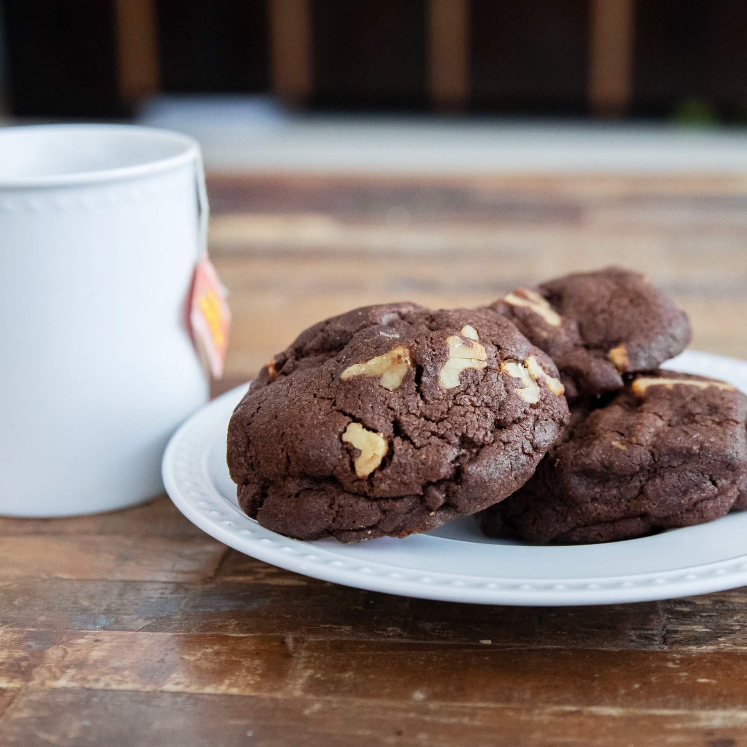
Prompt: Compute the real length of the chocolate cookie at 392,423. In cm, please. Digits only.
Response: 7.1

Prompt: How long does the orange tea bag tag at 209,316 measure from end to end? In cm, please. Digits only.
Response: 3.2

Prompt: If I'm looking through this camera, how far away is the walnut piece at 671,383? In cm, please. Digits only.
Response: 32.3

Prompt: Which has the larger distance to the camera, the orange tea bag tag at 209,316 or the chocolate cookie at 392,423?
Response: orange tea bag tag

